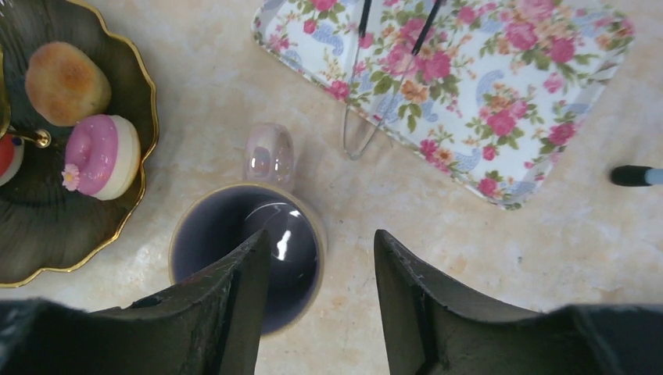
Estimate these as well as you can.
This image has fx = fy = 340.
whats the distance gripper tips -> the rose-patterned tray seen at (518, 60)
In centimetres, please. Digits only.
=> 28.2
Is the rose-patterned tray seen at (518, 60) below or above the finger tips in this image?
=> above
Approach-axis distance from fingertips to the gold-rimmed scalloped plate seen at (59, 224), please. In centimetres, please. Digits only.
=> 8.6
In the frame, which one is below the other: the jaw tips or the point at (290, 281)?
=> the point at (290, 281)
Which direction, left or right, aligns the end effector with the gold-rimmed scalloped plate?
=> left
